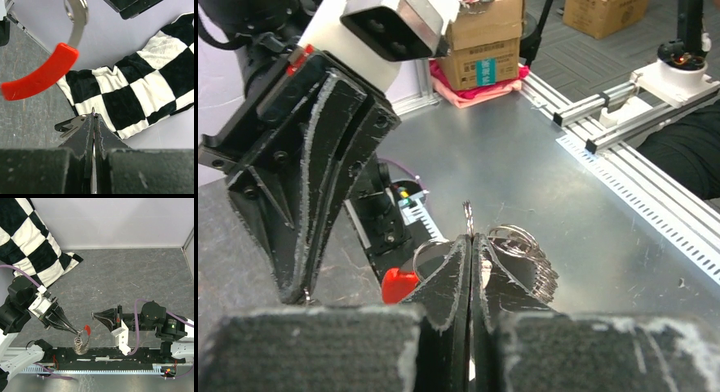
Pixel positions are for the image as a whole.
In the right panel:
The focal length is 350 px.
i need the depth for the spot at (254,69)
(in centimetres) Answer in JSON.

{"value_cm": 23.0}

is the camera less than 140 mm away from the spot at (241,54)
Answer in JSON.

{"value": false}

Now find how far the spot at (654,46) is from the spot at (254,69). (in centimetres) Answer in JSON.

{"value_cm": 311.1}

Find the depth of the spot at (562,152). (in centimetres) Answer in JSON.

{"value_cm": 75.8}

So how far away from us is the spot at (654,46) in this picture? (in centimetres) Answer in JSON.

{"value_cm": 263.8}

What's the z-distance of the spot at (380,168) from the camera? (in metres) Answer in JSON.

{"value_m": 0.577}

